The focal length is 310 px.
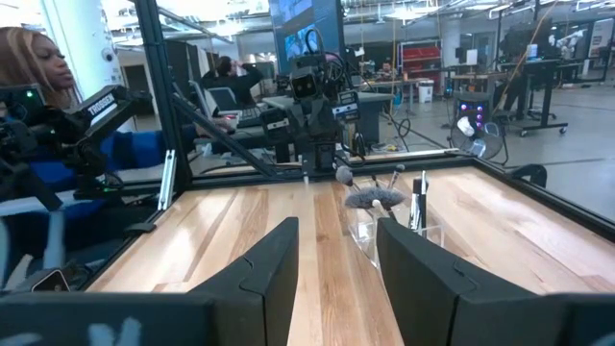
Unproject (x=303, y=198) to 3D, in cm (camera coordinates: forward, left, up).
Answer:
(65.7, 1.1, -5.1)

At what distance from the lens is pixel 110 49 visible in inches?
138.93

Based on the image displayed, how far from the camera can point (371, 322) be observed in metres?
0.321

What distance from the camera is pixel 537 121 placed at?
3805mm

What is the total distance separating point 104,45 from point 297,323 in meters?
4.234

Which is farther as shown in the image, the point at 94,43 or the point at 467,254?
the point at 94,43

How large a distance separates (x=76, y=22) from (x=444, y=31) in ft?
14.222

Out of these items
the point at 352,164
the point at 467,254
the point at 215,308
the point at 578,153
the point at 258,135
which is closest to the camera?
the point at 215,308

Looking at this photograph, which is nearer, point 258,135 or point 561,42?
point 258,135

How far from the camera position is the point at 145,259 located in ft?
1.562

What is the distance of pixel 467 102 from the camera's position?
3609mm

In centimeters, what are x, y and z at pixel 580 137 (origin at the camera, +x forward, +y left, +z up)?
(363.5, -320.9, 42.7)

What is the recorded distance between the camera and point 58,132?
0.687m

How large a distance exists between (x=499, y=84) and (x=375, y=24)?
1.715m

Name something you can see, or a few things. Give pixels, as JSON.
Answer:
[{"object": "seated person", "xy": [35, 66]}]

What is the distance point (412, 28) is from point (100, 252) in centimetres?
441.4

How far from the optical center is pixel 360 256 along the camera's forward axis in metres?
0.438

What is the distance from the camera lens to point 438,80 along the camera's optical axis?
4132 millimetres
